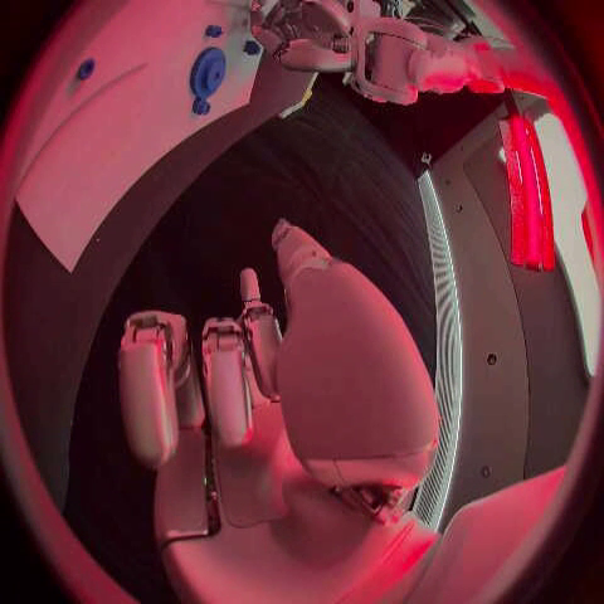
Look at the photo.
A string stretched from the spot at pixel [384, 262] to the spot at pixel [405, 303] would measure 10.7 in.
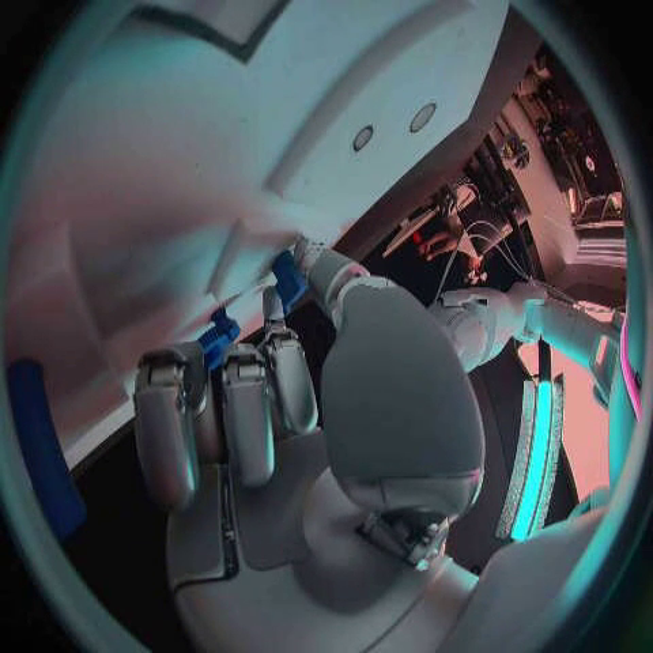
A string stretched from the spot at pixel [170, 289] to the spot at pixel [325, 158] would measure 3.5 in.
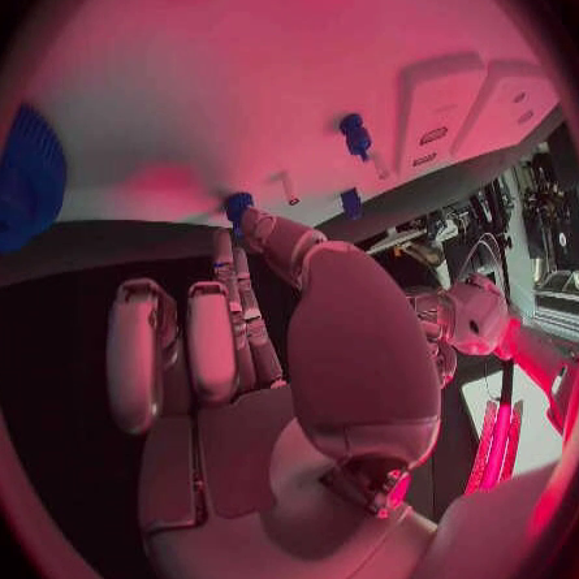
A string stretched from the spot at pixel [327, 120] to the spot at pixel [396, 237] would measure 61.5 in.
